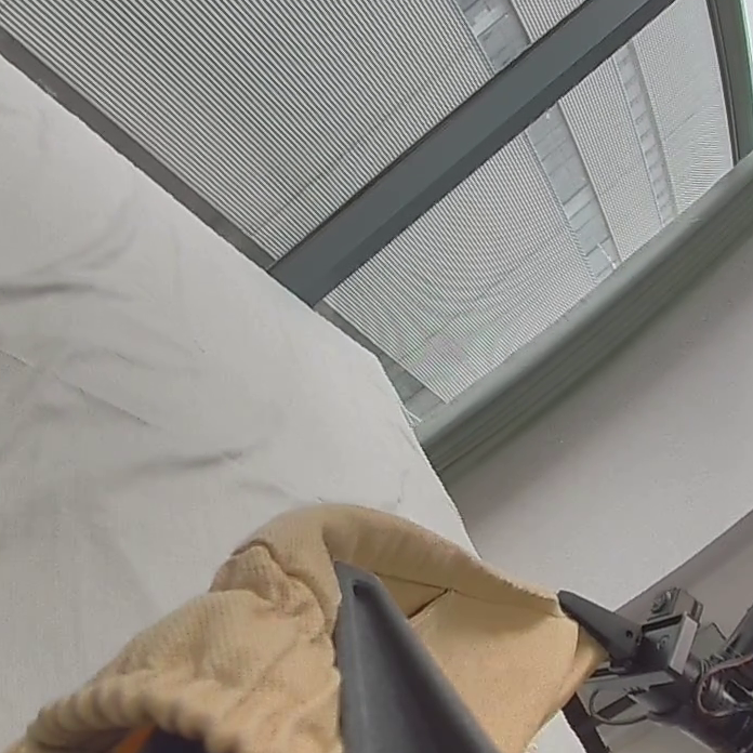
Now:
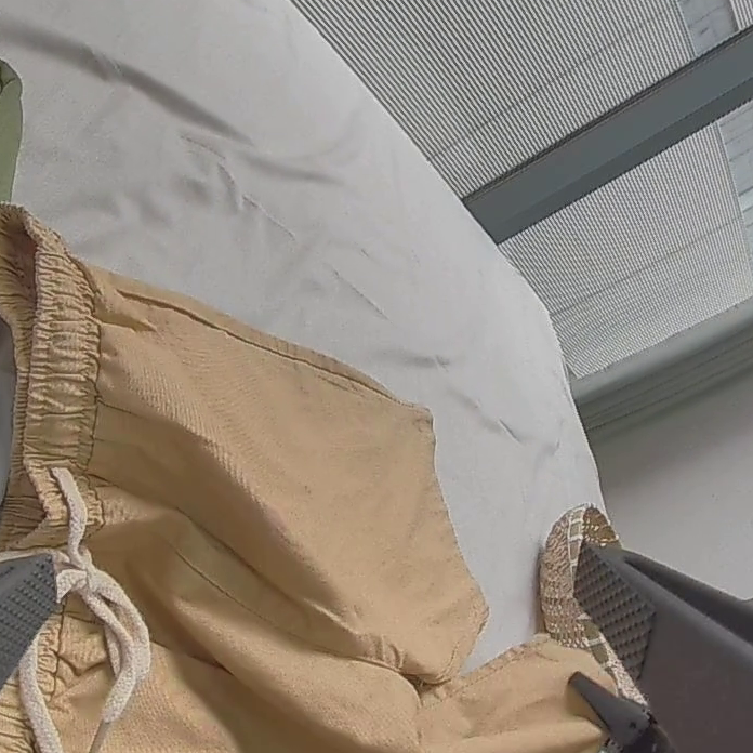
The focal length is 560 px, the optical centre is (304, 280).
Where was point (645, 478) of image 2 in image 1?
[515, 498]
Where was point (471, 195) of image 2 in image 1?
[285, 255]
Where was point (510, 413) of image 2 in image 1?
[331, 485]
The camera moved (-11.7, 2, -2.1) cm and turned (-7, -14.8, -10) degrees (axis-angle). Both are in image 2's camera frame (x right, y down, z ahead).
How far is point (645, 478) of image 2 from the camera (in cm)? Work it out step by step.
Match in image 1: (515, 498)
Lens distortion: too large to triangulate
Depth by eye ≈ 182.4 cm
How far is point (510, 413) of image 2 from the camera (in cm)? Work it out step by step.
Match in image 1: (331, 485)
Lens distortion: too large to triangulate
Depth by eye ≈ 84.2 cm
